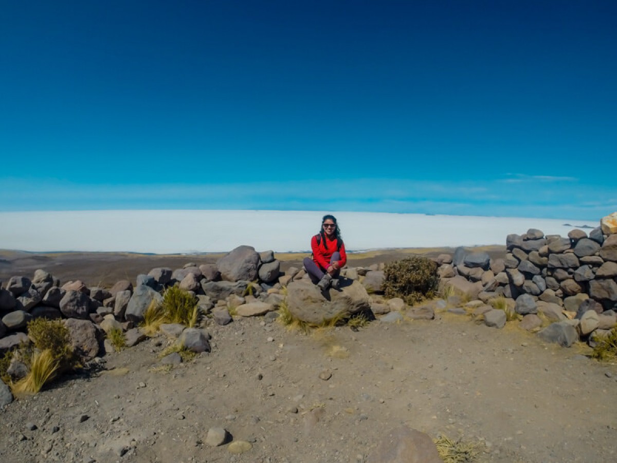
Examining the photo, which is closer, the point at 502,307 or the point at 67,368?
the point at 67,368

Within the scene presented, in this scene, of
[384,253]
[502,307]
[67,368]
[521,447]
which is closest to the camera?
[521,447]

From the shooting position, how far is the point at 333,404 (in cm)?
548

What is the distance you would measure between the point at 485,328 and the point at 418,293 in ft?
6.22

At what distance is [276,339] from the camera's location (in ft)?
25.3

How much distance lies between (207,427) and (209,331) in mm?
3257

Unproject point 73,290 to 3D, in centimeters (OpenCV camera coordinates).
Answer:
(-457, 115, 801)

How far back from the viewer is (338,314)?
8.02 metres

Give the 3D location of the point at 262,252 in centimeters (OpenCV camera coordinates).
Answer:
(-124, 58, 1112)

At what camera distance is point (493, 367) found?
6.36m

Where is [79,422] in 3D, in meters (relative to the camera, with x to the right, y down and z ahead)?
(-2.83, 2.35, 5.09)

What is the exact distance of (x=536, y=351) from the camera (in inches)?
271

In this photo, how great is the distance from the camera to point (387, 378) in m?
6.15

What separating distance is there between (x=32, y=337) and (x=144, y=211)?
6717 cm

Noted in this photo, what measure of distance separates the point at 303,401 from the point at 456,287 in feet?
18.9

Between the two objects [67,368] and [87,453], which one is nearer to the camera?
[87,453]

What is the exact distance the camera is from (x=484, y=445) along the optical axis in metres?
4.37

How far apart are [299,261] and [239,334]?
1066 cm

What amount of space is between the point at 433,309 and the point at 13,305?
8.13 meters

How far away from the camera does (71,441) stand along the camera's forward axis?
4.73m

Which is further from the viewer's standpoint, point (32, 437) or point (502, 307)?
point (502, 307)

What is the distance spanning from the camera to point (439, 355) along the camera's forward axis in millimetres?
6895

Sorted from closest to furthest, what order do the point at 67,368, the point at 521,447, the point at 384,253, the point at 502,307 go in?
1. the point at 521,447
2. the point at 67,368
3. the point at 502,307
4. the point at 384,253
